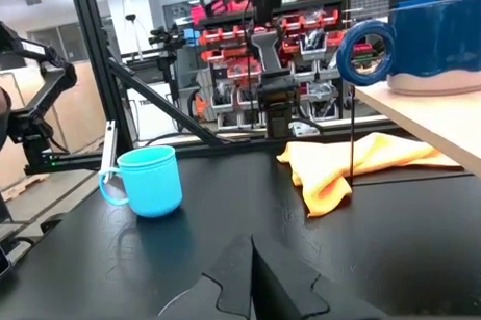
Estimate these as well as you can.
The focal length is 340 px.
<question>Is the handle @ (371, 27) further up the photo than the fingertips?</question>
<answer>yep</answer>
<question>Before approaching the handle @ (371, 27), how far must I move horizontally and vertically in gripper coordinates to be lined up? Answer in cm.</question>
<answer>right by 15.1 centimetres / up by 9.0 centimetres</answer>
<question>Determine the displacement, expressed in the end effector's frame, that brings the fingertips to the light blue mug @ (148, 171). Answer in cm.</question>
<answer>left by 10.8 centimetres / down by 9.2 centimetres / forward by 36.0 centimetres</answer>
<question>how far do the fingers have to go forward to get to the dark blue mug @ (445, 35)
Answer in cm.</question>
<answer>25.1 centimetres</answer>
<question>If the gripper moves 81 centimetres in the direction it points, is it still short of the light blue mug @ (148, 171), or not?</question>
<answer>nope</answer>
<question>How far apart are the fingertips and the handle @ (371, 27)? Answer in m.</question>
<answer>0.341 metres</answer>
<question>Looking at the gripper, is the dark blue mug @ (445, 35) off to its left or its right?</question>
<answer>right</answer>
